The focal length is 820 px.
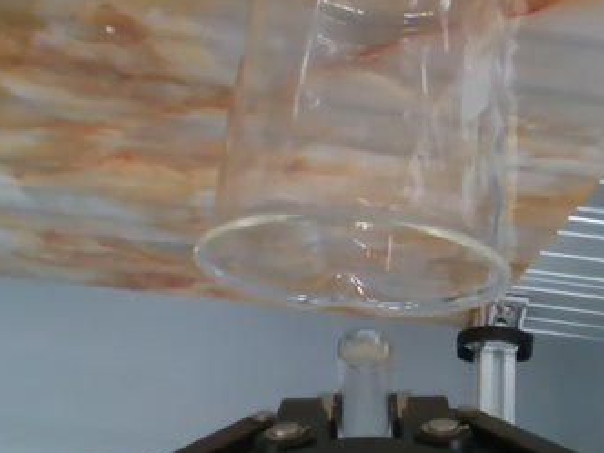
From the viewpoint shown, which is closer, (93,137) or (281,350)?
(93,137)

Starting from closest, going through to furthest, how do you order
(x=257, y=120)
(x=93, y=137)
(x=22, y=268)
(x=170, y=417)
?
(x=257, y=120) → (x=93, y=137) → (x=22, y=268) → (x=170, y=417)

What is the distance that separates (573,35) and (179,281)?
1.504ft

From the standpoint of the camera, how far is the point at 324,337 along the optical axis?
2.917 feet

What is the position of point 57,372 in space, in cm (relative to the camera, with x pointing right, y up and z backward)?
(-25.1, -14.9, -89.0)

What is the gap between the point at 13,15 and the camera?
358mm

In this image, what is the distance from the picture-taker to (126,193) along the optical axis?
535mm

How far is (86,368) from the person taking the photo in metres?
0.890

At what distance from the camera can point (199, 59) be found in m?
0.371

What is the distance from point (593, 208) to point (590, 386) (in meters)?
0.420

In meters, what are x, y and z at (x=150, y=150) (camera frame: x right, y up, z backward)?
(-0.084, 0.043, -0.469)

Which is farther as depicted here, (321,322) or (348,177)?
(321,322)

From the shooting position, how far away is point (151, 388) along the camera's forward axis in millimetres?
883

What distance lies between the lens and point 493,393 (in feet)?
2.165

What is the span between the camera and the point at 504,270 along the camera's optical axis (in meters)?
0.225

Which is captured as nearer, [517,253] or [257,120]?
[257,120]

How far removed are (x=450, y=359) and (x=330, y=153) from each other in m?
0.643

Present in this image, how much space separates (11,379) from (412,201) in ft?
2.520

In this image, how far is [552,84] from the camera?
13.90 inches

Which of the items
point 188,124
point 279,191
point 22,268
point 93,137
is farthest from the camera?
point 22,268

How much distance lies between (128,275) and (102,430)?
237 mm

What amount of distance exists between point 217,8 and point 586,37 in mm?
149

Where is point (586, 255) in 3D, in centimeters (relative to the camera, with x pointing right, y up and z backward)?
(19.3, -2.0, -54.4)
